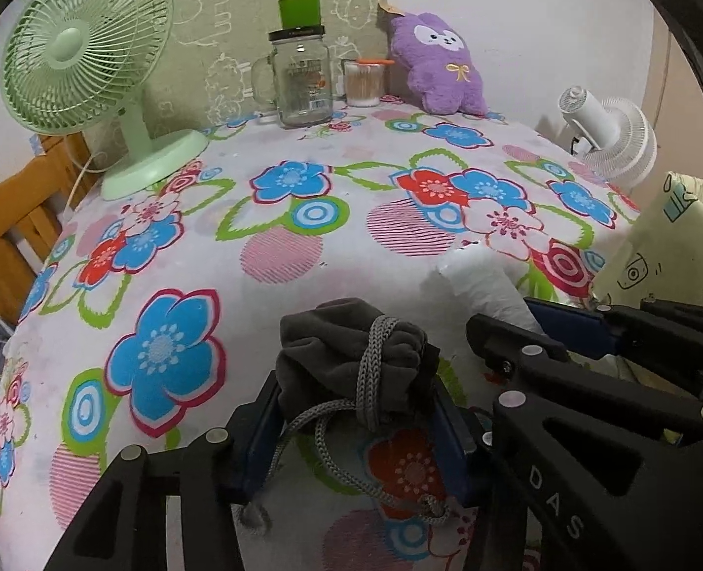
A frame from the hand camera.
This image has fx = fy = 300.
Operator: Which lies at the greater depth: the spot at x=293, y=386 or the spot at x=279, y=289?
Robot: spot at x=279, y=289
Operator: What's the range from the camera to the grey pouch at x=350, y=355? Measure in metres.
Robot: 0.101
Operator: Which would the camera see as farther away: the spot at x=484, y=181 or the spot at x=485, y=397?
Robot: spot at x=484, y=181
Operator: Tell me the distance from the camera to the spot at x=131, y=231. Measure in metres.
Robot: 0.226
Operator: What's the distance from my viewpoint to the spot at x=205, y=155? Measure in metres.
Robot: 0.326
